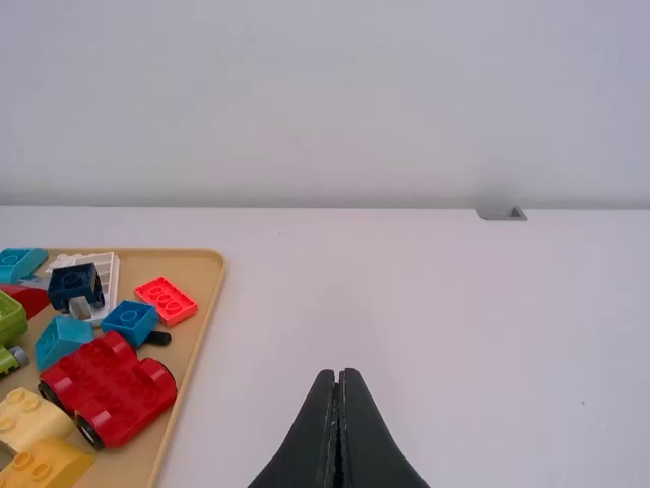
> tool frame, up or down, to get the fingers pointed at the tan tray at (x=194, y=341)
Down.
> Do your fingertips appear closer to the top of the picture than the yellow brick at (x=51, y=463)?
Yes.
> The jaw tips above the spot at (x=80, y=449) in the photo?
Yes.
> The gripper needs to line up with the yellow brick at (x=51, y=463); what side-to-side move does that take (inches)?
Left by 6.7 inches.
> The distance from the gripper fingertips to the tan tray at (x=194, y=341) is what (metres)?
Approximately 0.285 metres.
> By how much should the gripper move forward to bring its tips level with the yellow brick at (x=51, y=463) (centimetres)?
Approximately 8.6 centimetres.
